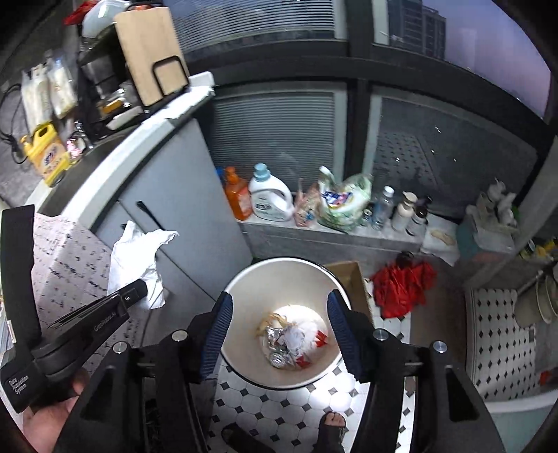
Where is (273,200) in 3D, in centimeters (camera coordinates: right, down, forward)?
(-2.0, -14.4, 80.5)

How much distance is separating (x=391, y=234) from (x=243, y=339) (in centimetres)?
68.7

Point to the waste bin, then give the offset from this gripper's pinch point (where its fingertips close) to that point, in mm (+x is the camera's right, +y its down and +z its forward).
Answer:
(241, 278), offset (-73, 40, 273)

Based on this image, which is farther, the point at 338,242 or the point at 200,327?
the point at 338,242

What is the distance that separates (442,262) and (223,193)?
3.313 ft

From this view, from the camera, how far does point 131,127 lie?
1.421 ft

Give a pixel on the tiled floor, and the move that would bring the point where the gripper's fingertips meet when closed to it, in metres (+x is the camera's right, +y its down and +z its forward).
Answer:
(279, 411), offset (0.001, 0.761, 0.628)

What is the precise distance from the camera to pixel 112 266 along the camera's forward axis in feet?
0.558

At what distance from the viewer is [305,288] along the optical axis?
1.519 feet

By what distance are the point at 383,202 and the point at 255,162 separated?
1.684 ft

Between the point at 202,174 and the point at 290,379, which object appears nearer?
the point at 290,379

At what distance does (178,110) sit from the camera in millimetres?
420

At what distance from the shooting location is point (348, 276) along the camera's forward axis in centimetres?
73.1

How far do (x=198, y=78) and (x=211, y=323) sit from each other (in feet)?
2.293

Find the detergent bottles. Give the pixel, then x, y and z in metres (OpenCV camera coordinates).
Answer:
(270, 194), at (-0.031, -0.165, 0.791)

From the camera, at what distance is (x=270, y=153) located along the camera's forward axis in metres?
0.760

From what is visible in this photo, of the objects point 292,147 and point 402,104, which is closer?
point 402,104

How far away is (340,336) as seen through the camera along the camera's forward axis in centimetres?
9.5

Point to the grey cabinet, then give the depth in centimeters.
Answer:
[167, 194], 47.8 centimeters

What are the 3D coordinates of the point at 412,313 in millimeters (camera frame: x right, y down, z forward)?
(705, 392, 924)

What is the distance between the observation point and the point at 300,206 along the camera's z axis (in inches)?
31.20
